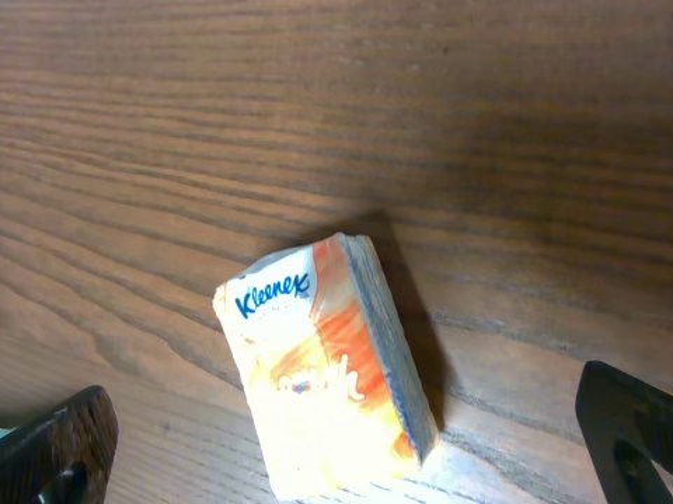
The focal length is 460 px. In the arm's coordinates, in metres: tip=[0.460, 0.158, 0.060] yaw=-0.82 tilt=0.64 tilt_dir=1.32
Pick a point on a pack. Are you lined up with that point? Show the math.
Pack: pixel (330, 366)
Going straight down, the gripper lands at: (382, 383)
Offset right in the picture ≈ -0.015 m
Offset up in the picture ≈ 0.004 m
Picture right, in the arm's axes = (cos(yaw), sin(yaw)) = (cos(-0.82), sin(-0.82)) = (0.682, -0.731)
Picture up, in the arm's axes = (-sin(yaw), cos(yaw)) = (0.731, 0.682)
Move = offset right × picture right + offset up × picture up = -0.015 × (0.682, -0.731) + 0.004 × (0.731, 0.682) = (-0.007, 0.014) m
Target = tip + move = (0.460, 0.158) + (-0.007, 0.014) = (0.453, 0.172) m
Distance to move = √((-0.007)² + 0.014²) = 0.016 m
Lined up (within 0.02 m)? 0.016 < 0.02, so yes
